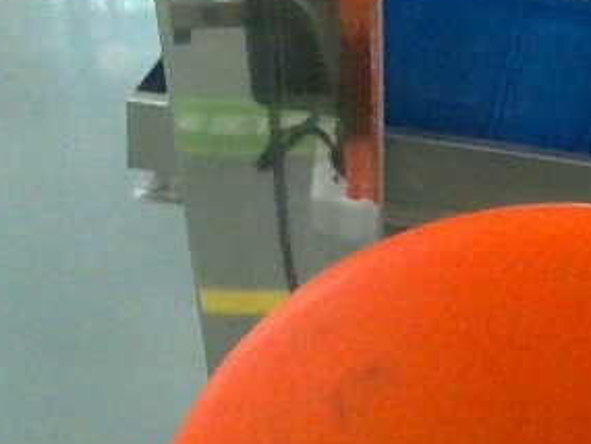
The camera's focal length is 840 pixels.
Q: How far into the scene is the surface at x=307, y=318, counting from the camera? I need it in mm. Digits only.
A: 84
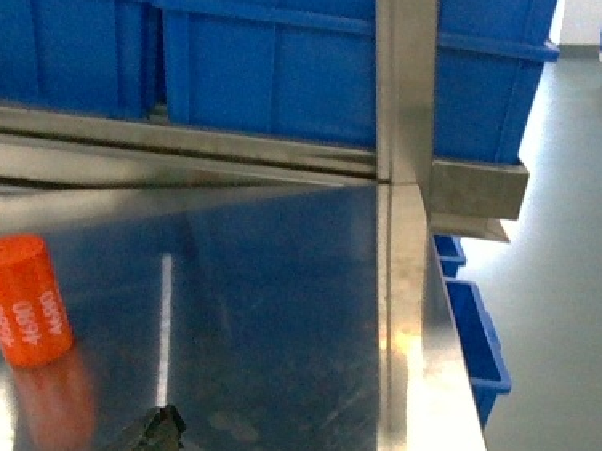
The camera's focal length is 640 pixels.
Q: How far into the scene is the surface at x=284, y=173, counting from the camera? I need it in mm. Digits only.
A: 793
